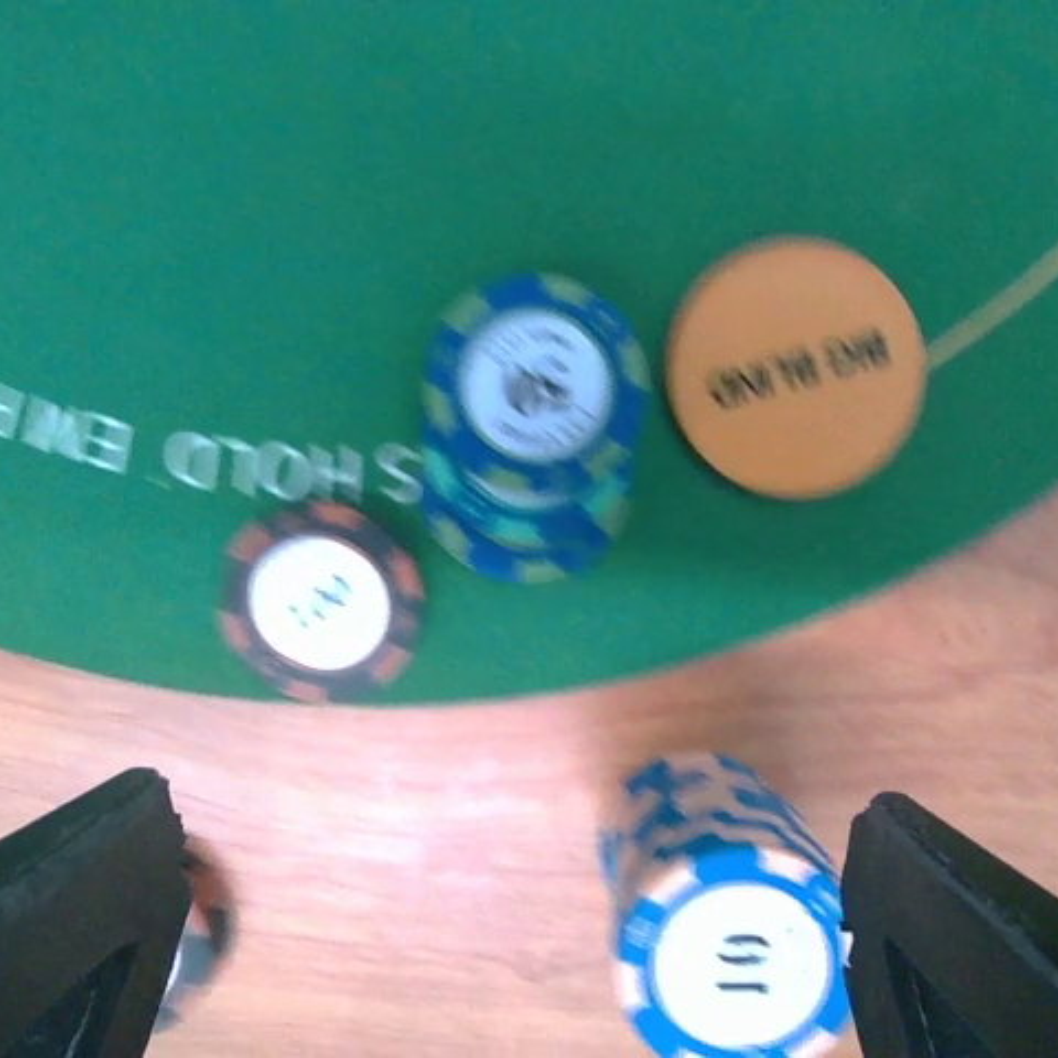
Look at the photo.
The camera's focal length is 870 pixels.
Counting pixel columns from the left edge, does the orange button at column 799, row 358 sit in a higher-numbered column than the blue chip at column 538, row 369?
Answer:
yes
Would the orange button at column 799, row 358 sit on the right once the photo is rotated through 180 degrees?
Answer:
no
